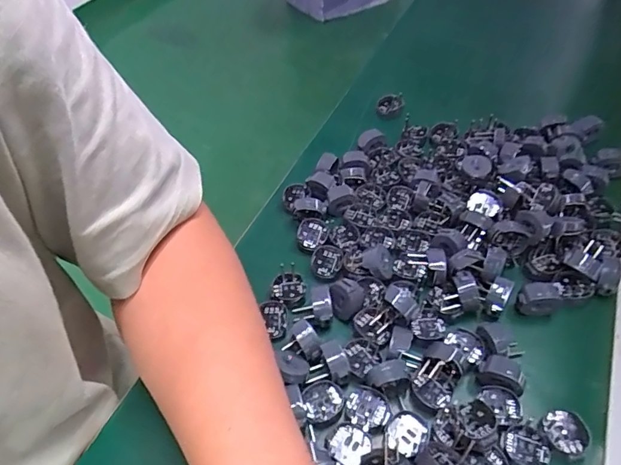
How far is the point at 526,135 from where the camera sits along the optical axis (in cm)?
45.3

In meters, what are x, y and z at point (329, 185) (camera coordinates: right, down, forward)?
(0.017, -0.042, 0.422)

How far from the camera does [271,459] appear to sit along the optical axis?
0.758ft

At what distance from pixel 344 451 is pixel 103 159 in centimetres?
22.0

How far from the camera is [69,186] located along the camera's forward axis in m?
0.237

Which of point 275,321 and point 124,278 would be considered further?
point 275,321

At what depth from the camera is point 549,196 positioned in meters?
0.391

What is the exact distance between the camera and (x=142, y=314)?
0.984 ft

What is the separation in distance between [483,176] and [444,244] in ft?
0.279

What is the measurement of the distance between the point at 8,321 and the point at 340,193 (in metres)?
0.269

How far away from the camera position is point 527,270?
1.228ft

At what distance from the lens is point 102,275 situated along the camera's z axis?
10.97 inches

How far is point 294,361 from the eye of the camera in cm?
32.4

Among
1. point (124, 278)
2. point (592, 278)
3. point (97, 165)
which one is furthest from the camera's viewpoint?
point (592, 278)

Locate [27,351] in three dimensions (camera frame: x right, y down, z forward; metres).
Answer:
(-0.139, 0.059, 0.233)

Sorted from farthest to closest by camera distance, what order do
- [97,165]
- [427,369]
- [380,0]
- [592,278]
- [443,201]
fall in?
[380,0] > [443,201] > [592,278] > [427,369] > [97,165]

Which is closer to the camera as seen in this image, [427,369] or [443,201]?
[427,369]

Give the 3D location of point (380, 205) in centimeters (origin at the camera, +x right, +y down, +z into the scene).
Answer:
(6.2, -2.4, 42.0)

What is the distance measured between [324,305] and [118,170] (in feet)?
0.548

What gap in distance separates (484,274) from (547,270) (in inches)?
2.08

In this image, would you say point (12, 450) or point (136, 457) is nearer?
point (12, 450)

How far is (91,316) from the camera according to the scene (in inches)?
13.94

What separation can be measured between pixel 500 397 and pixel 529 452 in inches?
1.36
